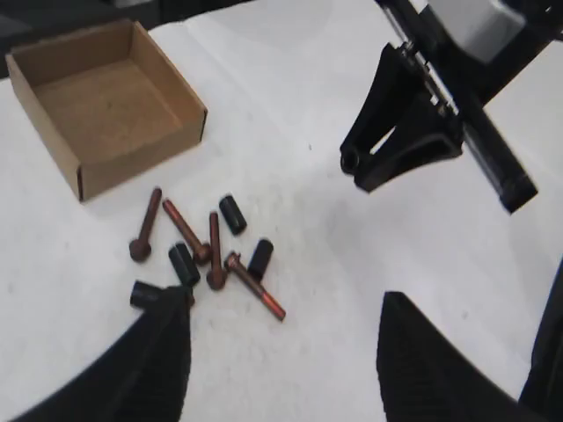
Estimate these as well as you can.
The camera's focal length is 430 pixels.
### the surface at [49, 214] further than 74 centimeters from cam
No

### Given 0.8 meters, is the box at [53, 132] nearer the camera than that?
Yes

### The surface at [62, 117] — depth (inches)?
That's 16 inches.

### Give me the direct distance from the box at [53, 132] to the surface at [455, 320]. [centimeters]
38 centimeters

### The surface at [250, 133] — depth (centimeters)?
49 centimeters, roughly.

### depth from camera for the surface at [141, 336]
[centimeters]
About 9 centimeters from the camera.

